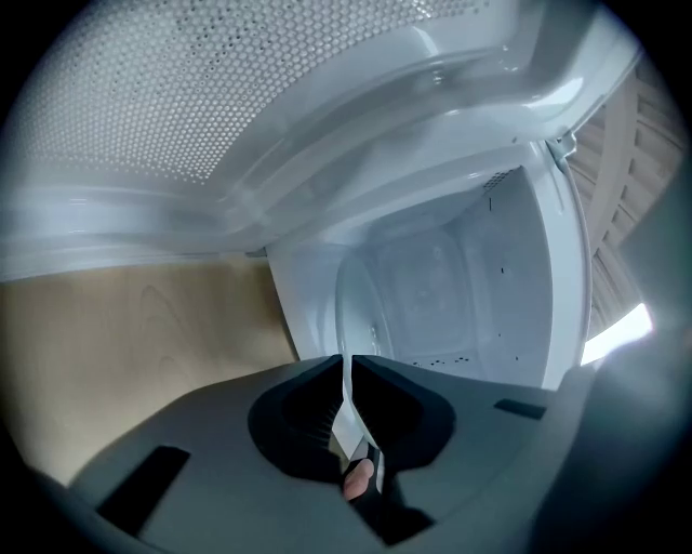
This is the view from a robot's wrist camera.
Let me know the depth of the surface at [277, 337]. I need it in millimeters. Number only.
158
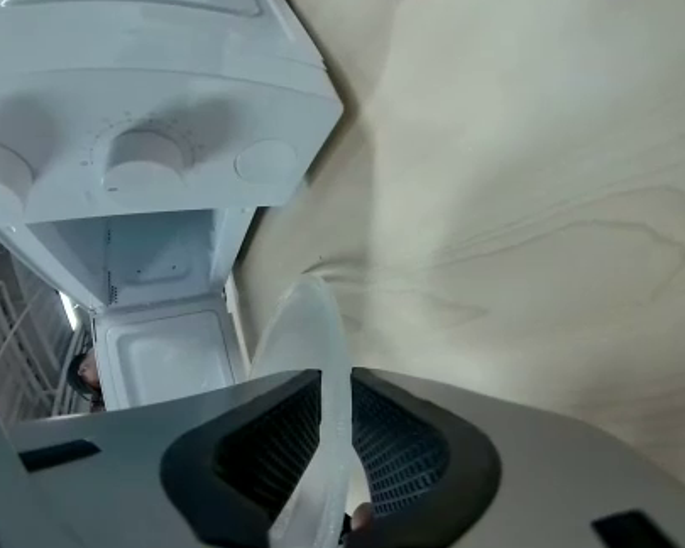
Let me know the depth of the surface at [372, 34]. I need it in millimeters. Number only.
108
